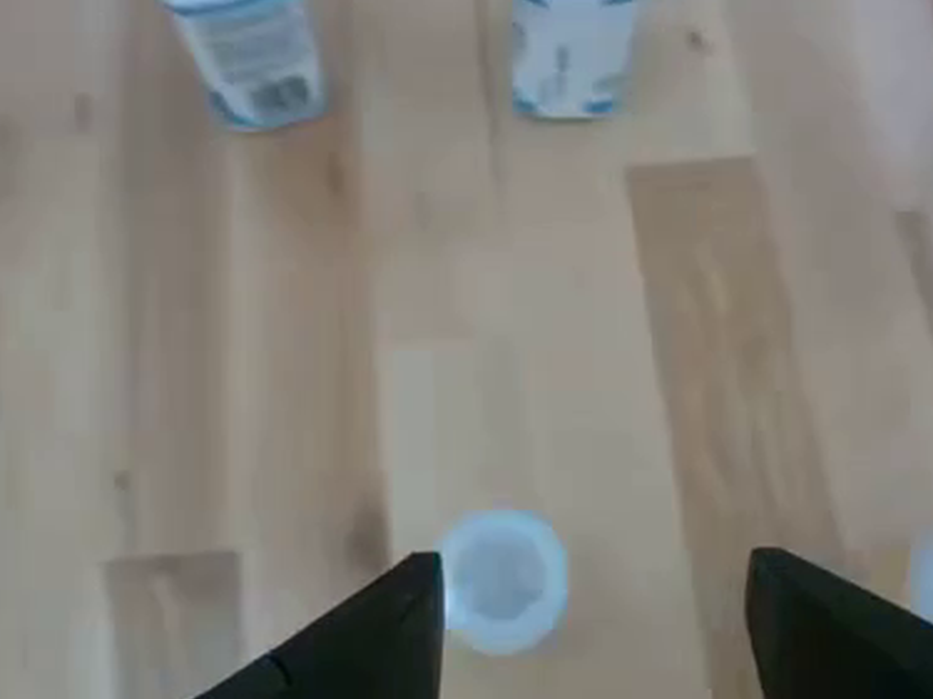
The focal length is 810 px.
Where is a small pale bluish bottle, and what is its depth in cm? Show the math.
Position in the image: (245, 31)
Edge pixels: (197, 65), (311, 37)
Apparent size = sqrt((311 - 197)^2 + (65 - 37)^2) = 117 px
Actual size: about 3.5 cm
Distance from the camera = focal length * actual size / apparent size = 810 * 3.5 / 117 = 24.2 cm
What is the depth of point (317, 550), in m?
0.235
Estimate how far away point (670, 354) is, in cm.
25.4
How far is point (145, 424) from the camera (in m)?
0.244
